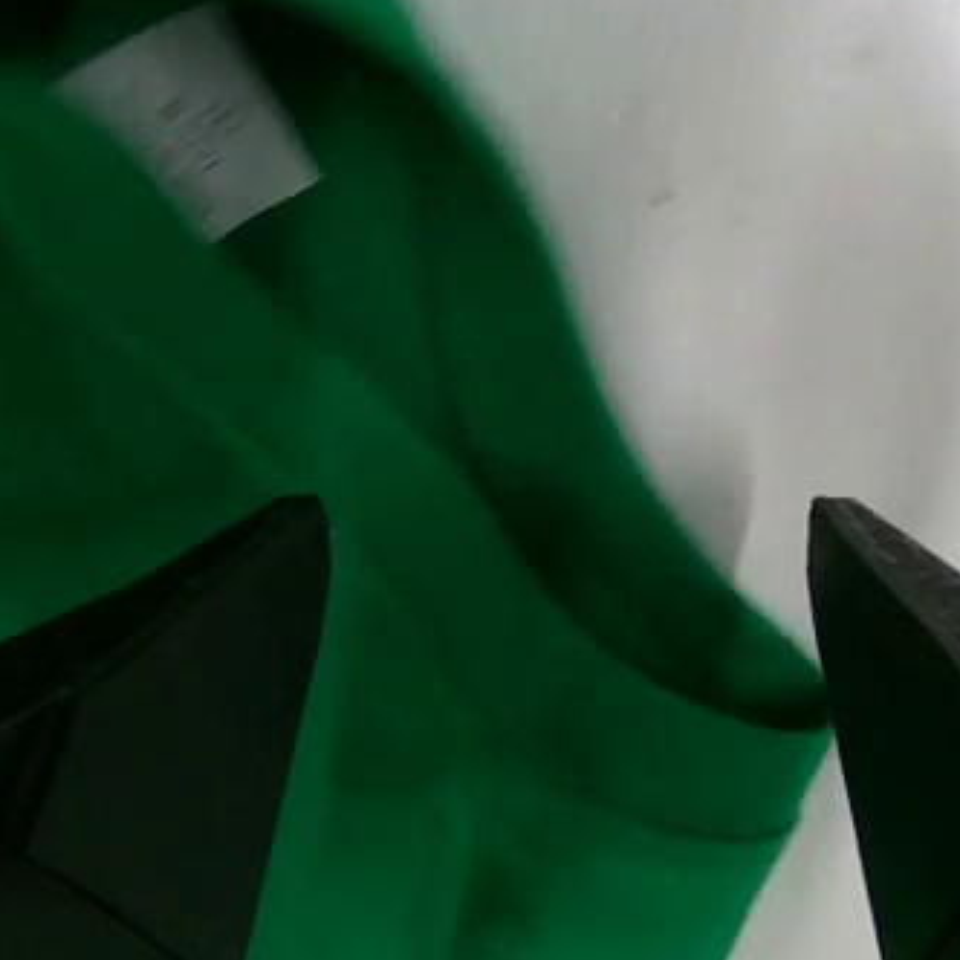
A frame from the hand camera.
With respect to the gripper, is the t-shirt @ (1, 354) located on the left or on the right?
left
